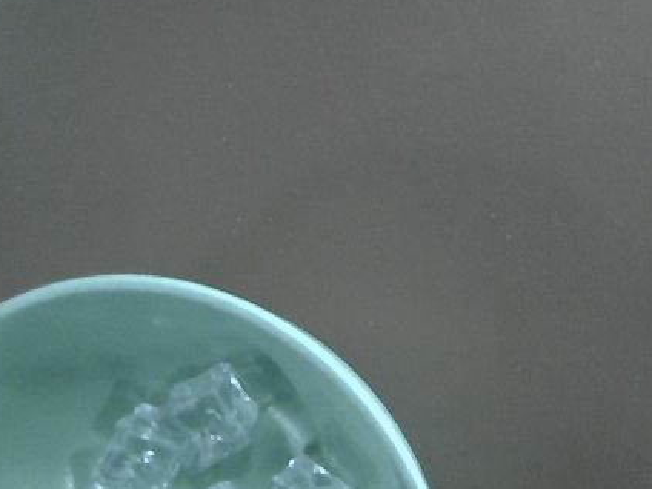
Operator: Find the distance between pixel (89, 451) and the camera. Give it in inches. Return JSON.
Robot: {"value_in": 7.8}
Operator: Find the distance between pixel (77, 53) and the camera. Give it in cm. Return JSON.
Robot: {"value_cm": 21.9}
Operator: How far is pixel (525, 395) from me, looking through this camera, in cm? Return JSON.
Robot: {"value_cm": 18.3}
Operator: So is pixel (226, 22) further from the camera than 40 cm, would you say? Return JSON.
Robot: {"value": false}
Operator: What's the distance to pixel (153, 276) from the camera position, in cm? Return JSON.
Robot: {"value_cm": 21.1}
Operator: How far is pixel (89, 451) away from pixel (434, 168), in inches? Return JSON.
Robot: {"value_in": 4.7}
